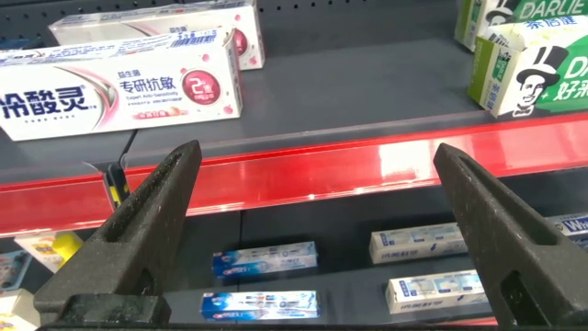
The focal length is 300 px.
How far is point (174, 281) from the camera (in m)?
0.581
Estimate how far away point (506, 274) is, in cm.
8.3
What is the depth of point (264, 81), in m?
0.288
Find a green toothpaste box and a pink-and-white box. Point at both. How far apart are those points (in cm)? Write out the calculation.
Green toothpaste box: at (529, 77), depth ≈ 19.9 cm
Pink-and-white box: at (78, 28), depth ≈ 27.4 cm
Difference across the image ≈ 36.6 cm
Depth difference = 27.4 - 19.9 = 7.5 cm
Distance = sqrt(difference across the image^2 + depth difference^2) = sqrt(36.6^2 + 7.5^2) = 37.4 cm
